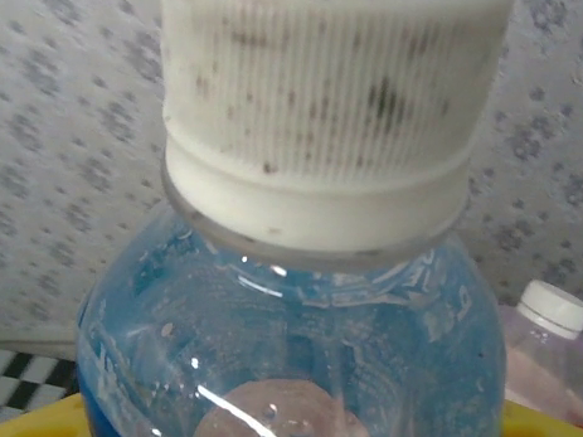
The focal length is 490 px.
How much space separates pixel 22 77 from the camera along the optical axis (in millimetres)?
485

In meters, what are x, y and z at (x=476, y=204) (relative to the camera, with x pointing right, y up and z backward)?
(0.198, 0.015, -0.535)

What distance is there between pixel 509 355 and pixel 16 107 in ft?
1.691

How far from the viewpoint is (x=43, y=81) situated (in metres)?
0.486

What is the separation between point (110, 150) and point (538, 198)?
18.19 inches

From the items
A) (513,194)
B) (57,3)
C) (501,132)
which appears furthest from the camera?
(513,194)

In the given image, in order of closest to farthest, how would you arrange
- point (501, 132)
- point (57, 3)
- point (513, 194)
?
point (57, 3) → point (501, 132) → point (513, 194)

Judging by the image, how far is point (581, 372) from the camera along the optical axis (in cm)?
26.6

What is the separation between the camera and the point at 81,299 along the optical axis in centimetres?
74.2

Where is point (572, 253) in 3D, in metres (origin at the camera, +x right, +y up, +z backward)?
(0.318, -0.040, -0.569)

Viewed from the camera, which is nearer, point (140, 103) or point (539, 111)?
point (539, 111)

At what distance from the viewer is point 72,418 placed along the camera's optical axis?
7.3 cm

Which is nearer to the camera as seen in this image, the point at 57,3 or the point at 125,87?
the point at 57,3

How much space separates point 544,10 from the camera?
0.394 metres

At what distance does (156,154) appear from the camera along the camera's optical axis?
1.756 feet

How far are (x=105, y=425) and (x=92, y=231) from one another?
611 mm

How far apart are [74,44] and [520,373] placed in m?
0.453

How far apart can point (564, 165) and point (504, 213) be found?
0.077 meters

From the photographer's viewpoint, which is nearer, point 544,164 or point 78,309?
point 544,164

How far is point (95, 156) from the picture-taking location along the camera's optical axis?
54.6cm

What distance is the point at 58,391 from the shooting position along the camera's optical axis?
2.136ft

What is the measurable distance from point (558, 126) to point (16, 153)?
573mm

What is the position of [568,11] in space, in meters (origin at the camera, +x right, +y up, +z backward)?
(0.217, 0.162, -0.393)
